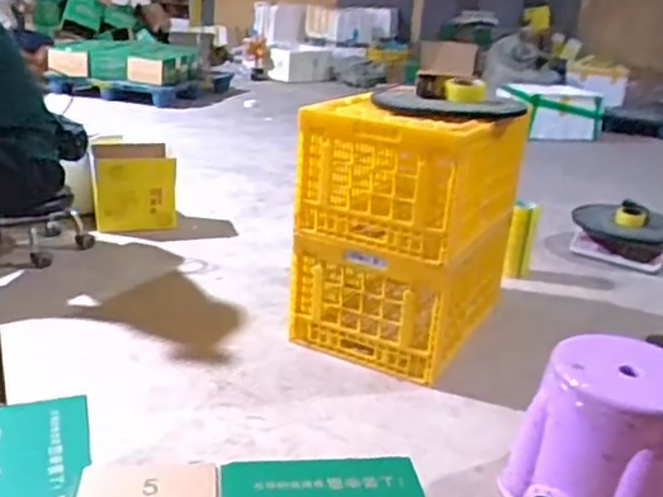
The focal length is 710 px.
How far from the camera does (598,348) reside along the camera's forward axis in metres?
1.214

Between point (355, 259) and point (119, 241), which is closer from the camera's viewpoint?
point (355, 259)

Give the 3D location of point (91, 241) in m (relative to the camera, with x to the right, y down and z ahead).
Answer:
(-0.788, -0.023, 2.319)

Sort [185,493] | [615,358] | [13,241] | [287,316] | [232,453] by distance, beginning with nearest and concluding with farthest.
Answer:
[185,493]
[615,358]
[232,453]
[287,316]
[13,241]

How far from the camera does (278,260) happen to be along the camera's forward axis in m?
2.420

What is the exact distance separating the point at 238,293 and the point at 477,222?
793mm

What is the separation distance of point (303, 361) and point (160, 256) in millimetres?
766

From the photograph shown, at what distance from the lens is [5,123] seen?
2068 millimetres

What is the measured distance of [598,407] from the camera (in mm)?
1167

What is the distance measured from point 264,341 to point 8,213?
984 mm

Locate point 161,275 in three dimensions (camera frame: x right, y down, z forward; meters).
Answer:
(-0.515, 0.083, 2.138)

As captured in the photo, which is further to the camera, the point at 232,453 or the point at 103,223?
the point at 103,223

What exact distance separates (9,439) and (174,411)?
1.695 feet

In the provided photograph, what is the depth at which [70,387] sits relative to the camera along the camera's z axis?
165.0cm

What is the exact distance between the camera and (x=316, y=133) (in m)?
1.624

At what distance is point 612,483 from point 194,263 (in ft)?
4.743

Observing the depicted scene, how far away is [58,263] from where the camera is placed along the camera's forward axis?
7.222 ft

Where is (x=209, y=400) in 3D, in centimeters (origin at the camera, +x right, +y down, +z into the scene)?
(-27.9, 34.7, 161.7)

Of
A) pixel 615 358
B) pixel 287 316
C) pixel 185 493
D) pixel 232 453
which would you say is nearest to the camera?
pixel 185 493

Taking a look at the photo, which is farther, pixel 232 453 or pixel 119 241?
pixel 119 241

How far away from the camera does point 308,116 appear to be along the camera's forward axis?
1626mm

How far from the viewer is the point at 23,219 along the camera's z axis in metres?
2.253

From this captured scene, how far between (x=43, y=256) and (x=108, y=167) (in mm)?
408
